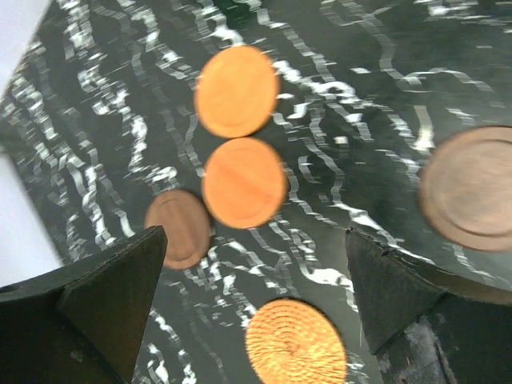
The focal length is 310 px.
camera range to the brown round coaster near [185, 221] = 13.5 inches.
